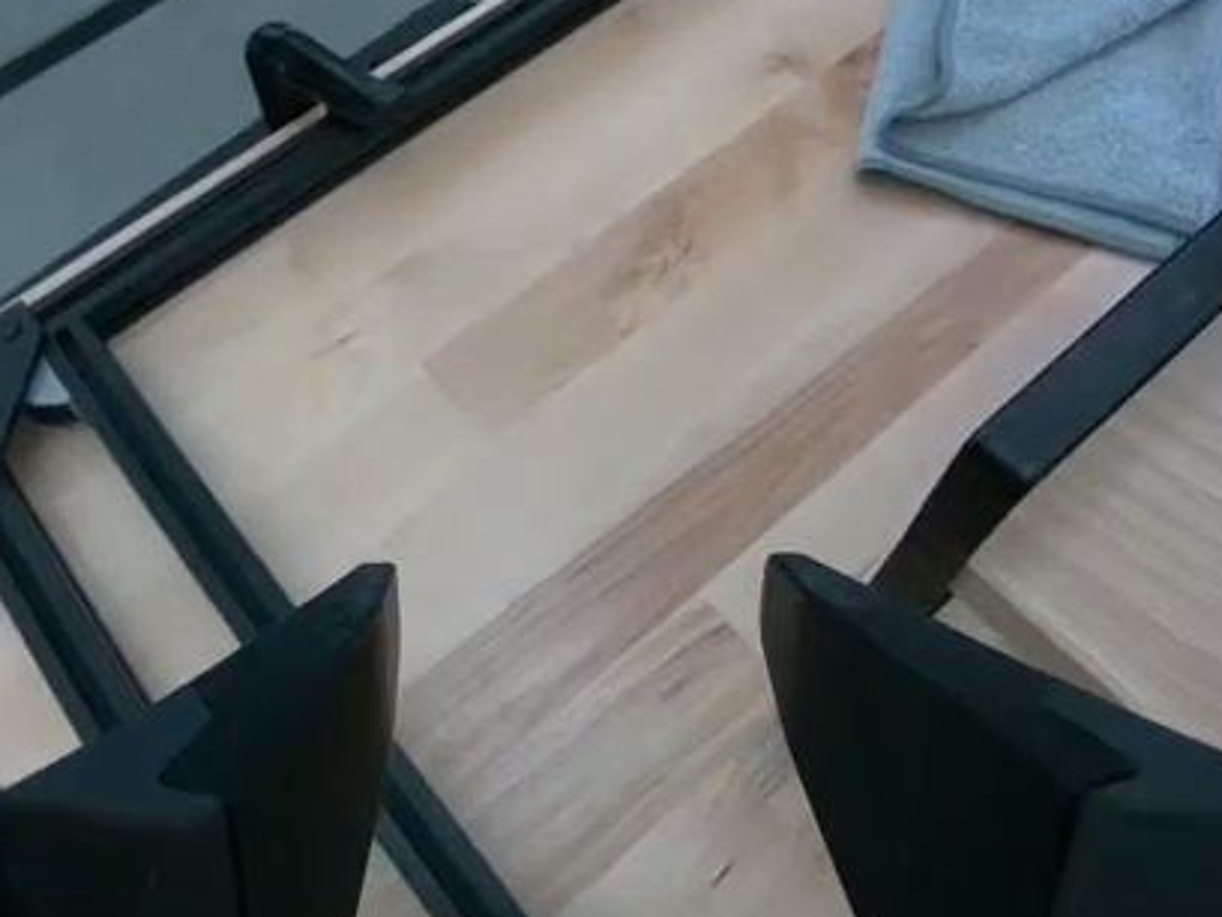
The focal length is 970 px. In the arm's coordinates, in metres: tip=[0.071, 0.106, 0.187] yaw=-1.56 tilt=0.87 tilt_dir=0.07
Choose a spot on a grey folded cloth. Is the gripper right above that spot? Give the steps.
Grey folded cloth: pixel (1076, 67)
Spot straight below the gripper: (573, 838)
Error right in the image ~ 0.215 m
Error up in the image ~ 0.284 m
Image right, in the arm's axes = (cos(yaw), sin(yaw)) = (cos(-1.56), sin(-1.56)) = (0.011, -1.000)
Image up, in the arm's axes = (-sin(yaw), cos(yaw)) = (1.000, 0.011)
Move = error right * image right + error up * image up = 0.215 * (0.011, -1.000) + 0.284 * (1.000, 0.011) = (0.286, -0.212) m
Goal = tip + move = (0.071, 0.106) + (0.286, -0.212) = (0.357, -0.106) m
Length of the move = sqrt(0.286**2 + (-0.212)**2) = 0.356 m
Lined up (within 0.02 m)? 0.356 >= 0.02, so no
